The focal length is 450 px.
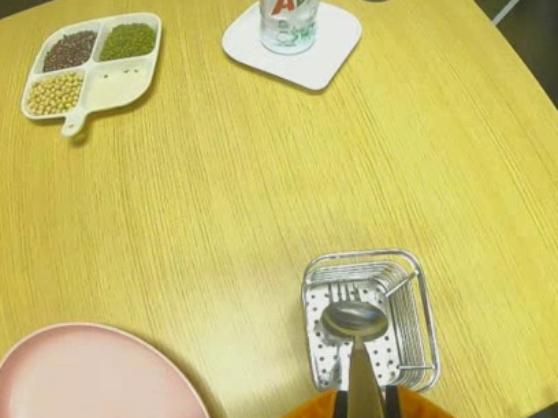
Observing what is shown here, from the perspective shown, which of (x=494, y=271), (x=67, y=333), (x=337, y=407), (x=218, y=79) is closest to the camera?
(x=337, y=407)

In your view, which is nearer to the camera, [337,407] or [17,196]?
[337,407]

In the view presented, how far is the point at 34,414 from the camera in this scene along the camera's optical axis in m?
0.30

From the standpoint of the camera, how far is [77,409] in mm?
304

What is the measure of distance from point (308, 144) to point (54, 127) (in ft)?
0.94

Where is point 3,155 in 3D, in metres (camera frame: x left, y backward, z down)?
(0.318, -0.438, -0.070)

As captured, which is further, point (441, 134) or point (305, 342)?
point (441, 134)

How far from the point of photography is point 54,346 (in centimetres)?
31.9

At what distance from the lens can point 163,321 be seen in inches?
13.79

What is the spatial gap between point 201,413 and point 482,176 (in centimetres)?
35.5

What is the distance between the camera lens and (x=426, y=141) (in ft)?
1.42

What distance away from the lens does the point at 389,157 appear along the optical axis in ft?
1.39

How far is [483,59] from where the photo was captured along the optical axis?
501 millimetres

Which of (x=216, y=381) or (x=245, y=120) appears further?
(x=245, y=120)

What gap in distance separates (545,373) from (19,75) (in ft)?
2.32

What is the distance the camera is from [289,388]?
0.32 meters

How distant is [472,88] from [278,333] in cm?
38.1

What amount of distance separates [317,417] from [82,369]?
0.902 ft

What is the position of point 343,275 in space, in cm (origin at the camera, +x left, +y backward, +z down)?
(-4.9, -33.7, 5.8)

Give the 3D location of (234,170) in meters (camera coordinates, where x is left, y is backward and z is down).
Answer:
(0.043, -0.421, -0.042)

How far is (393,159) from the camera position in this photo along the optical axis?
42.4cm

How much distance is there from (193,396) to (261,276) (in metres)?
0.13

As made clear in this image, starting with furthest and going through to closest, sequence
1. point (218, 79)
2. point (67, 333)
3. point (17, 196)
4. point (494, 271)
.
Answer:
1. point (218, 79)
2. point (17, 196)
3. point (494, 271)
4. point (67, 333)
